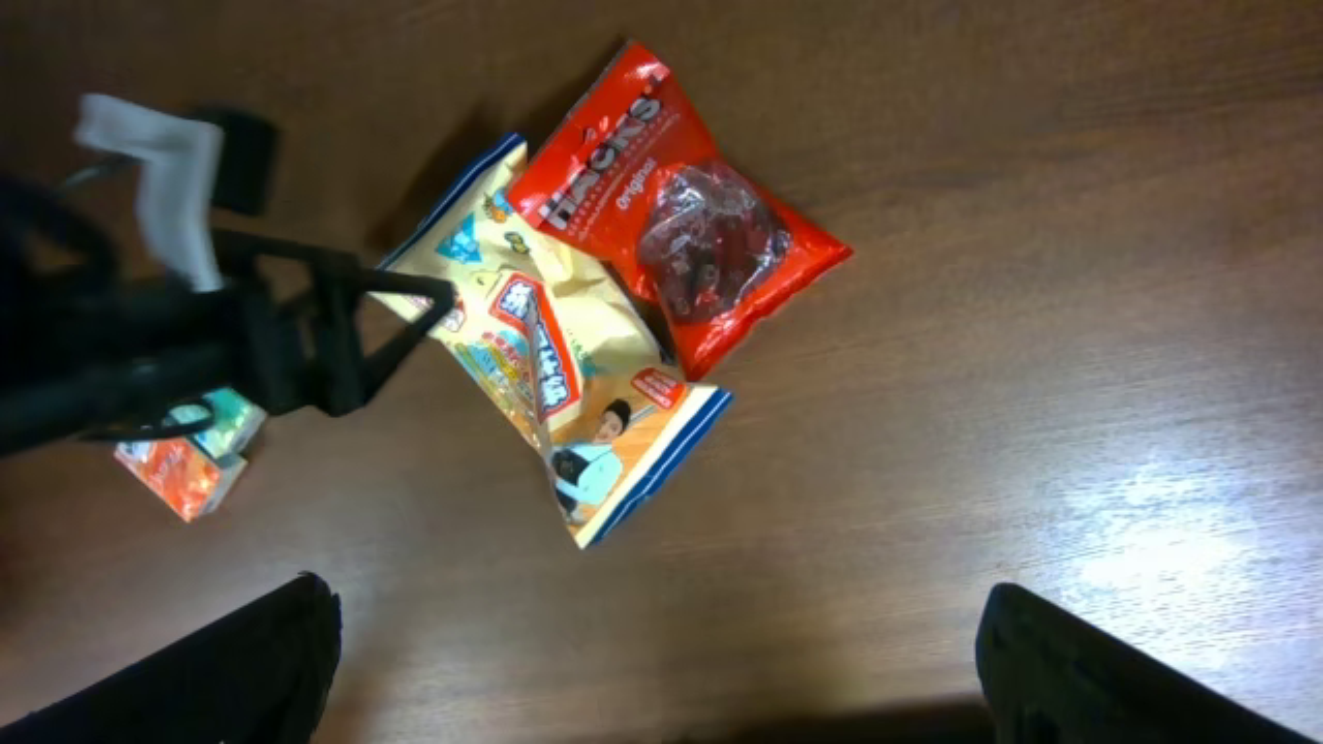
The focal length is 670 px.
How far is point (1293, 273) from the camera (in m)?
0.34
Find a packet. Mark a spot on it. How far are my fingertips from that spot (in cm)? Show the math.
Where the fingertips would meet: pixel (654, 616), depth: about 9.5 cm
Packet: pixel (548, 339), depth: about 38.2 cm
Forward = object depth - fingertip depth = 38.2 - 9.5 = 28.7 cm
Right of the fingertips: about -6.0 cm
Down from the fingertips: about -5.2 cm
Distance = sqrt(forward^2 + right^2 + down^2) = sqrt(28.7^2 + (-6.0)^2 + (-5.2)^2) = 29.8 cm
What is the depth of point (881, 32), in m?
0.36
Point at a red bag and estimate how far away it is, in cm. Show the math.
Position in the image: (631, 189)
Edges: (569, 116), (767, 313)
Apparent size = sqrt((767 - 569)^2 + (313 - 116)^2) = 279 px
Real size: about 15.1 cm
Depth = focal length * real size / apparent size = 670 * 15.1 / 279 = 36.3 cm
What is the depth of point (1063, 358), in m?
0.37
